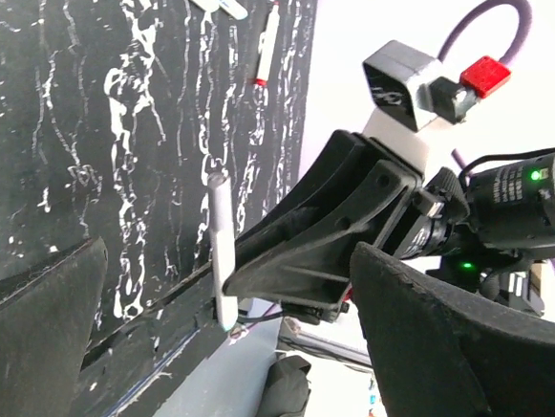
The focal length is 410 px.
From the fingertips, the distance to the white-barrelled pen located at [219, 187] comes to 6.2 cm.
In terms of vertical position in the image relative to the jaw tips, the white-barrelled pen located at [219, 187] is further up.
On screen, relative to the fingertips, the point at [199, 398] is lower.
